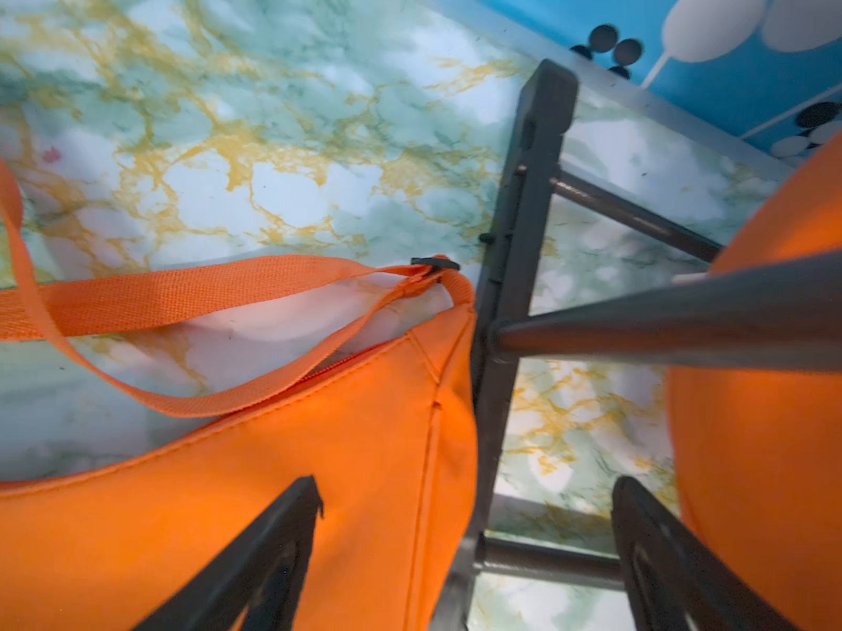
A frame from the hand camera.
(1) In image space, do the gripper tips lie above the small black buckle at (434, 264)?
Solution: No
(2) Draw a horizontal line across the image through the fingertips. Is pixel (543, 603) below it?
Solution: Yes
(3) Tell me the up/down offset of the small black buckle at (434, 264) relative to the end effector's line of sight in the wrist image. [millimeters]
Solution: Up 22 millimetres
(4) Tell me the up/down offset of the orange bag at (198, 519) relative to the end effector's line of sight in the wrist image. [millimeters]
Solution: Down 39 millimetres
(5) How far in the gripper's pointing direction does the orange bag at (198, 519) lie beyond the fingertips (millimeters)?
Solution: About 19 millimetres
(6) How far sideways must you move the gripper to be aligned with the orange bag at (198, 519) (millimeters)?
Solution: Left 96 millimetres
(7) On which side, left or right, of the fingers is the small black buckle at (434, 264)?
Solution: Left
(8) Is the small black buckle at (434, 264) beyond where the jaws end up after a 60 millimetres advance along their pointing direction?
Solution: Yes
